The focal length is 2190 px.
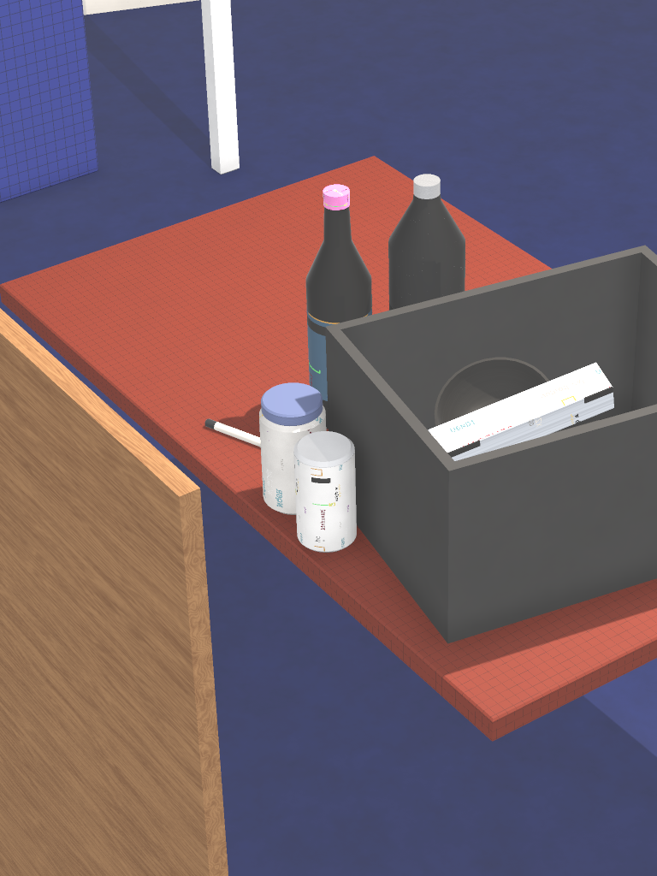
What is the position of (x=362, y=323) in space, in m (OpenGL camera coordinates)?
(0.037, 0.124, -2.374)

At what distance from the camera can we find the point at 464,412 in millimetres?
2410

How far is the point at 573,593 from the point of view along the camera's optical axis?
7.569ft

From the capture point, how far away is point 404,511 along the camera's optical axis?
2.289 m

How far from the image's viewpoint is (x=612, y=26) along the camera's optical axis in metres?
4.990

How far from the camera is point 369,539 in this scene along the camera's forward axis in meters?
2.412

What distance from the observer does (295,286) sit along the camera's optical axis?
9.432 feet

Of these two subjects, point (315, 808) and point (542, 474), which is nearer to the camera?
point (542, 474)

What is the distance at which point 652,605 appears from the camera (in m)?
2.312

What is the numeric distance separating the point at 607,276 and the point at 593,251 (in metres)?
1.684

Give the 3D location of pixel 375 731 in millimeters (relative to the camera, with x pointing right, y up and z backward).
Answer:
(66, -411, -3061)

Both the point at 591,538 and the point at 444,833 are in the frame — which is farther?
the point at 444,833

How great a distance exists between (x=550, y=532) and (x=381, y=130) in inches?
96.96

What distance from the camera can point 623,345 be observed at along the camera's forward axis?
100.32 inches

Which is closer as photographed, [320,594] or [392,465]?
[392,465]

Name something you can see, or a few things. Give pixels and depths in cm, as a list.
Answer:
- can (325,491): 234.9 cm

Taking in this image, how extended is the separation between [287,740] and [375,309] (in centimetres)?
64.2

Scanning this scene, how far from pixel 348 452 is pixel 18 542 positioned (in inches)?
15.50
